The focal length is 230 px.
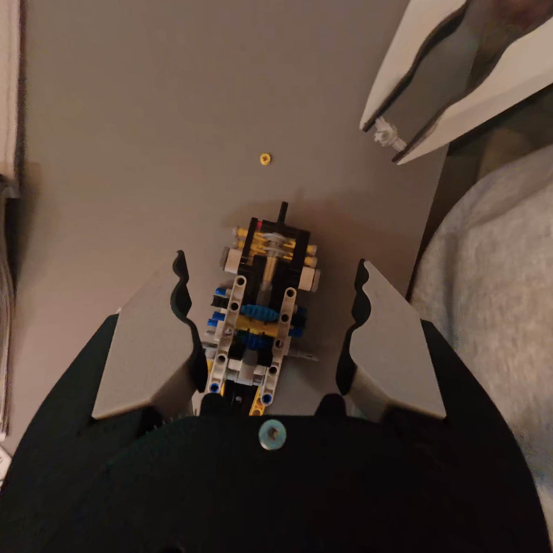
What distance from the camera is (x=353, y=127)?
0.184 meters

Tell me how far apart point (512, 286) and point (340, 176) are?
5.05 inches

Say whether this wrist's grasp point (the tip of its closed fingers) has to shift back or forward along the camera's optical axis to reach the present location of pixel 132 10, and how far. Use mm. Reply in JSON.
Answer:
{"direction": "forward", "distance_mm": 21}

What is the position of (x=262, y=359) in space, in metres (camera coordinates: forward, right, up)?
(0.130, -0.008, -0.046)

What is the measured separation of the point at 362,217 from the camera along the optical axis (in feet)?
0.612

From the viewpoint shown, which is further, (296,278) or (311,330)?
(311,330)

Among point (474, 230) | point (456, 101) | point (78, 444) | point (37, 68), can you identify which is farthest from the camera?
point (37, 68)

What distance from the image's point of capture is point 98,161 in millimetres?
175

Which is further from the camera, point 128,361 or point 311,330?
point 311,330

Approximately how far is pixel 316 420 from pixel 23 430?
25.1cm

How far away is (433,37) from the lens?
95 mm

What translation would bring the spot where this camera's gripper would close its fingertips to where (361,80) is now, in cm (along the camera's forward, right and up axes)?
(3.1, 6.7, 14.1)

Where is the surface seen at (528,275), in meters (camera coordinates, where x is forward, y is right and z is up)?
(0.115, 0.125, 0.001)

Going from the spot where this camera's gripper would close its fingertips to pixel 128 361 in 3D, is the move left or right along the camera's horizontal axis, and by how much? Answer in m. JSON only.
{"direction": "left", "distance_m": 0.045}

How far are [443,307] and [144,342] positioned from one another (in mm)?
182

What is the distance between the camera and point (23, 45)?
0.558 feet

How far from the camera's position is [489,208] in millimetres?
135

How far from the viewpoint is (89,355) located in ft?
0.233

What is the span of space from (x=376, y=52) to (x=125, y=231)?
9.50 inches

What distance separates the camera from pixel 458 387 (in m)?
0.064

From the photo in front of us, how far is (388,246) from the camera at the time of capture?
0.188 m

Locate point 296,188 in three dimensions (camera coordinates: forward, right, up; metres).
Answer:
(0.183, 0.016, 0.070)

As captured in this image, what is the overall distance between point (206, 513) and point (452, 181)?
249 mm

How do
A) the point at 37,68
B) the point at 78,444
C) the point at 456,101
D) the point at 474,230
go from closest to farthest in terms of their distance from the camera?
the point at 78,444 < the point at 456,101 < the point at 474,230 < the point at 37,68

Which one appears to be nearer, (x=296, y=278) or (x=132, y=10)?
(x=296, y=278)

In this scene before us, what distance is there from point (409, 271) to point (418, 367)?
0.461 feet

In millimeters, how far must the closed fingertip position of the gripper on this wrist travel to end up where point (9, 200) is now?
203
